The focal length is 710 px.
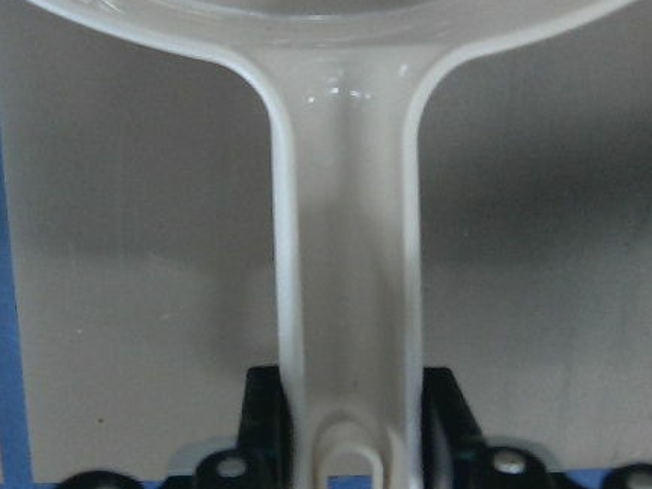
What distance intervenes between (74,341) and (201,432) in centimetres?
5.3

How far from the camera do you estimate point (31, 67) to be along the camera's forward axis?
8.10 inches

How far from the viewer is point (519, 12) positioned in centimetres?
16.7

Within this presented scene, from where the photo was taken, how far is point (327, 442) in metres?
0.151

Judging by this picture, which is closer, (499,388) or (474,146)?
(474,146)

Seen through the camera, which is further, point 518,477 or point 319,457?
point 319,457

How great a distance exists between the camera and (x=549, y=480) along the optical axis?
4.23 inches

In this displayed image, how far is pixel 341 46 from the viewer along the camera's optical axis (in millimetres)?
164

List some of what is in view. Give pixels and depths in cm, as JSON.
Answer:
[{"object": "dustpan handle", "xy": [345, 326], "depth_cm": 15.4}]

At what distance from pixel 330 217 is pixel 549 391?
0.138m

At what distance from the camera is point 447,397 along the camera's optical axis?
0.138 m

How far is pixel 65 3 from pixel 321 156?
6.1 cm

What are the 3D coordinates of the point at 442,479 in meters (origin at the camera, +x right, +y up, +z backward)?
(0.021, -0.043, -0.131)

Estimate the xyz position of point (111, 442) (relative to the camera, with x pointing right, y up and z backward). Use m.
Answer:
(-0.073, -0.068, -0.241)

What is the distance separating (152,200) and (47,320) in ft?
0.174

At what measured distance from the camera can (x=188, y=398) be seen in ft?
0.784

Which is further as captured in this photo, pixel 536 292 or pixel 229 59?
pixel 536 292

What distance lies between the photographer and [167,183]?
0.718ft
